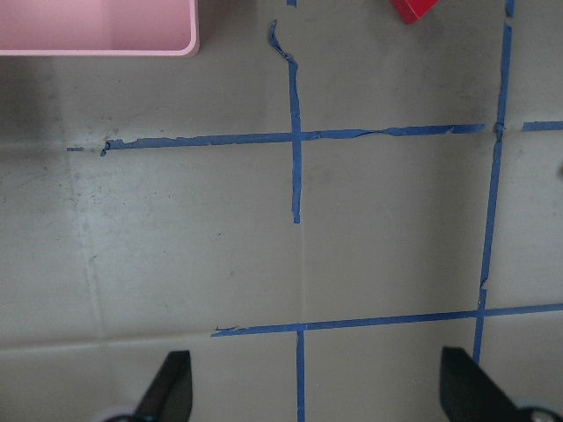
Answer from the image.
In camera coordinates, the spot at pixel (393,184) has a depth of 19.0 in.
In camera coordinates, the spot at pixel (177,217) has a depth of 18.7 in.
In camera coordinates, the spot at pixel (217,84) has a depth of 17.4 in.
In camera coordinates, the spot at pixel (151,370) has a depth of 20.5 in.
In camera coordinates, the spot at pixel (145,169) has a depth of 18.0 in.
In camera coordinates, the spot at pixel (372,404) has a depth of 22.0 in.
